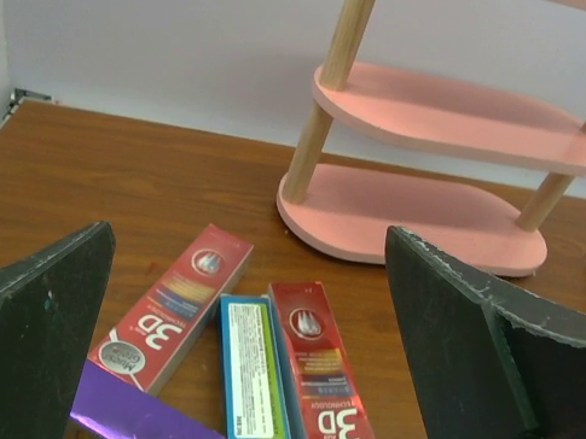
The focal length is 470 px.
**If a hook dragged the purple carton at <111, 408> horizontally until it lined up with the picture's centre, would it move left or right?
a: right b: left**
a: right

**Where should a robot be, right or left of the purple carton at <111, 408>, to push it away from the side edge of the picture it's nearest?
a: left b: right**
a: left

